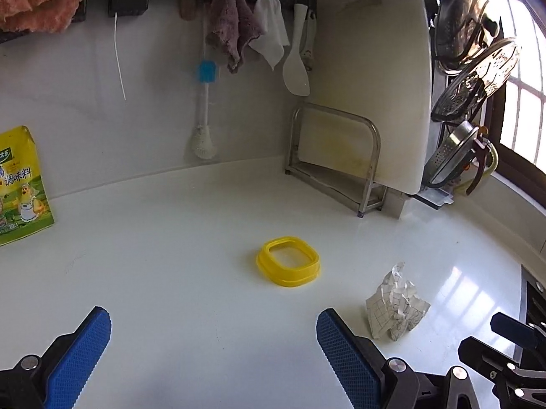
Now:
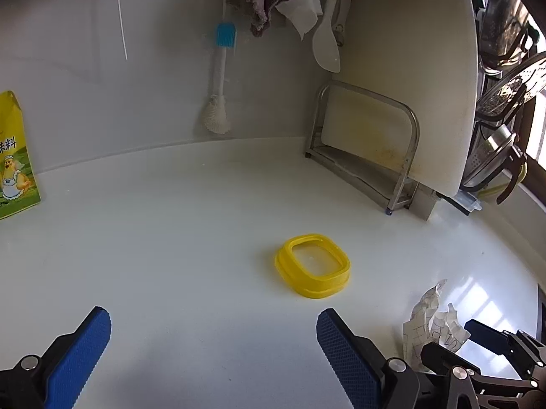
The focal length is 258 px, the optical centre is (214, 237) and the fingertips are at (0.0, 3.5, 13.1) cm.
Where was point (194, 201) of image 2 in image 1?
[188, 218]
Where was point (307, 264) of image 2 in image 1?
[283, 260]
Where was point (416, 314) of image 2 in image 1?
[377, 291]
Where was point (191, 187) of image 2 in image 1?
[185, 206]
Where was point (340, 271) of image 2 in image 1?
[310, 263]
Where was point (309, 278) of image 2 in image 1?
[285, 270]
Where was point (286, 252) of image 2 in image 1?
[264, 252]
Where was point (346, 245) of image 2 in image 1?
[316, 244]
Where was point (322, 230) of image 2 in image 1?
[296, 233]
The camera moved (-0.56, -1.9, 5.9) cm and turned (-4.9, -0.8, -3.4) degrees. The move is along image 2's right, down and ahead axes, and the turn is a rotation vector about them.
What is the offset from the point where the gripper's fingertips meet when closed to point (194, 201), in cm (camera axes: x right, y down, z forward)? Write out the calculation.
Same point in image 1: (188, 218)
Lens distortion: small
Without the rotation = (188, 218) rotated by (4.9, 0.8, 3.4) degrees = (193, 194)
Disparity in y = 194 - 201 = -7 px, too small to triangulate
Depth ≈ 32.9 cm
Right of the camera = (x - centre x) × depth / focal length = (194 - 214) × 32.9 / 258 = -2.6 cm
Down from the camera = (y - centre y) × depth / focal length = (201 - 237) × 32.9 / 258 = -4.6 cm
Offset = (right, down, depth) - fingertips = (-2.6, -4.6, 32.9) - (0.0, 3.5, 13.1) = (-2.6, -8.1, 19.8) cm
Between the fingers? no
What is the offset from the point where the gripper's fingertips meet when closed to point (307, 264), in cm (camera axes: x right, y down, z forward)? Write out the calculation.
Same point in image 1: (283, 260)
Lens distortion: small
Without the rotation = (283, 260) rotated by (4.9, 0.8, 3.4) degrees = (286, 242)
Disparity in y = 242 - 264 = -22 px
Pixels from centre = 242 - 237 = 5 px
Depth = (focal length × move down - pixels from centre × move ahead) / disparity = (258 × (-1.9) - 5 × 5.9) / (-22) = (-490.2 - 29.5) / (-22) = -519.7 / (-22) = 23.6 cm
Right of the camera ≈ 9.0 cm
Down from the camera ≈ 2.6 cm
Offset = (right, down, depth) - fingertips = (9.0, 2.6, 23.6) - (0.0, 3.5, 13.1) = (9.0, -0.9, 10.5) cm
Between the fingers? no
